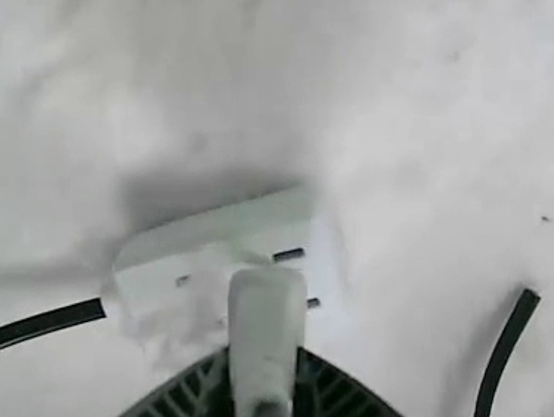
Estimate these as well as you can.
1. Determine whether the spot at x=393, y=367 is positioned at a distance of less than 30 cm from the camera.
yes
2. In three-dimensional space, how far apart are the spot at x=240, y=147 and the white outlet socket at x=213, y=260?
approximately 3 cm
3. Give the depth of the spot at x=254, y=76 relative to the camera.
approximately 15 cm
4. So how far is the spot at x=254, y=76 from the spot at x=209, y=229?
approximately 4 cm
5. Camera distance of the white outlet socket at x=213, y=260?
approximately 15 cm
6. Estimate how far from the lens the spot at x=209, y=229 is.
approximately 15 cm
